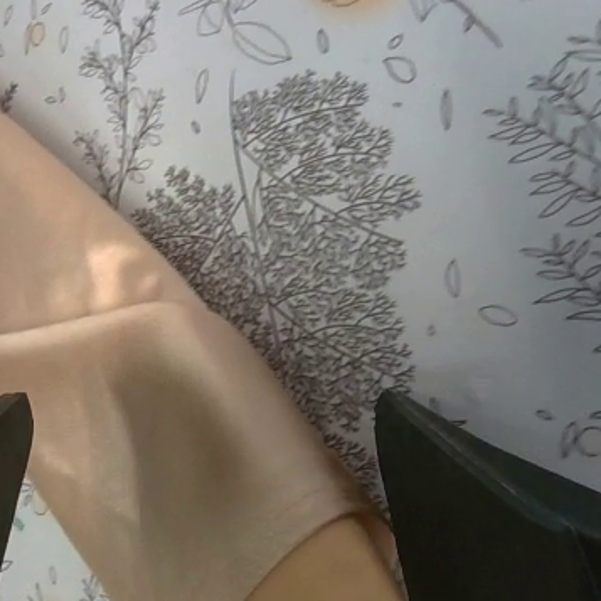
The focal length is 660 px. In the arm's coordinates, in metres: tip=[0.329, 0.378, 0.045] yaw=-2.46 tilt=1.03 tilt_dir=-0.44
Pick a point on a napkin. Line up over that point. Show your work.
Napkin: pixel (231, 539)
Where the gripper would land: (207, 408)
Offset right in the image ≈ 0.008 m
Offset up in the image ≈ -0.028 m
Image right, in the arm's axes = (cos(yaw), sin(yaw)) = (cos(-2.46), sin(-2.46)) = (-0.777, -0.630)
Image up, in the arm's axes = (-sin(yaw), cos(yaw)) = (0.630, -0.777)
Move = offset right · image right + offset up · image up = 0.008 · (-0.777, -0.630) + (-0.028) · (0.630, -0.777) = (-0.024, 0.017) m
Target = tip + move = (0.329, 0.378) + (-0.024, 0.017) = (0.305, 0.395) m
Distance to move = √((-0.024)² + 0.017²) = 0.029 m
Lined up already (within 0.02 m)? 0.029 ≥ 0.02, so no
